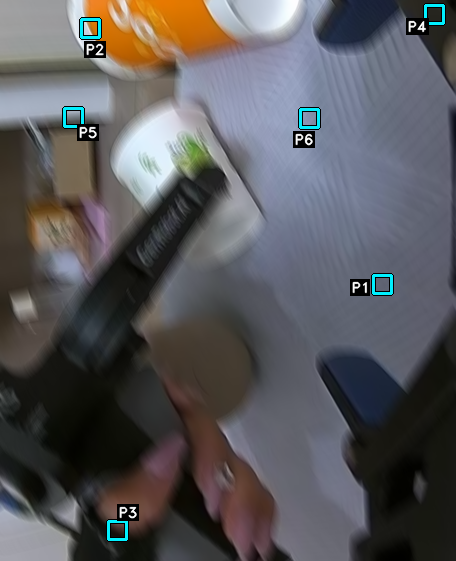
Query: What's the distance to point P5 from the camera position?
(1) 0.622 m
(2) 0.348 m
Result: (1) 0.622 m
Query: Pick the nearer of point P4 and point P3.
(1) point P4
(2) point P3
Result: (1) point P4
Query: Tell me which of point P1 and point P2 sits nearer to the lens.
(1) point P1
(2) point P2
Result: (1) point P1
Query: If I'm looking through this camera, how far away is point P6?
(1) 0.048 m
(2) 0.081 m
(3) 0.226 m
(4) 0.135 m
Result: (3) 0.226 m
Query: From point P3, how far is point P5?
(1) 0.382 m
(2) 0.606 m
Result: (2) 0.606 m
